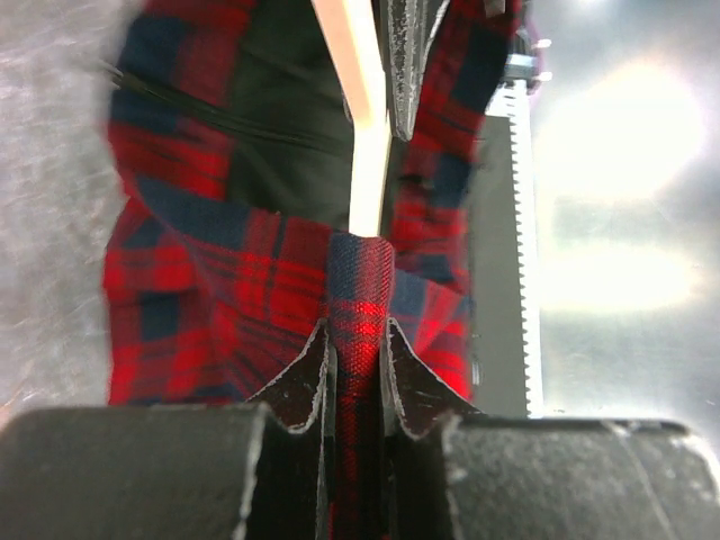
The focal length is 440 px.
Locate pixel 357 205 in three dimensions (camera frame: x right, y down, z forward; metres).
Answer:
(-0.002, -0.018, 0.119)

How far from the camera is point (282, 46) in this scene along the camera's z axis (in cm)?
20.2

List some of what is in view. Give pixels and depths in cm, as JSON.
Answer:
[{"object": "red plaid shirt", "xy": [225, 281], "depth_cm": 15.5}]

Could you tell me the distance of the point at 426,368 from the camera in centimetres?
9.8

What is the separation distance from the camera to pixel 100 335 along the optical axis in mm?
351

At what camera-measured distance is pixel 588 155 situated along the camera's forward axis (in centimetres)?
47.8

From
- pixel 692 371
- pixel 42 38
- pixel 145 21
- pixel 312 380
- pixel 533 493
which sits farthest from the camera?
pixel 692 371

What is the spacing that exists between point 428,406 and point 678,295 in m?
0.509

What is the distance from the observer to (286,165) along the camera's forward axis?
20.0 cm

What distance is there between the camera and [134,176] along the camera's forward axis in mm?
168

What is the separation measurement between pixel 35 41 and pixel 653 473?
51.7 cm

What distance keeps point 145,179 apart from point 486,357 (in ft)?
1.097

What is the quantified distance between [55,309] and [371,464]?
0.351 metres

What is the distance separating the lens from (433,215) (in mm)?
293

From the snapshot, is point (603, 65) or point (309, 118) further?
point (603, 65)

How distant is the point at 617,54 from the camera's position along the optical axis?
1.679ft

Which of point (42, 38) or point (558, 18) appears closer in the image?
point (42, 38)

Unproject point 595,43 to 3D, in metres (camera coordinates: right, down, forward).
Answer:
(0.268, -0.267, 0.509)
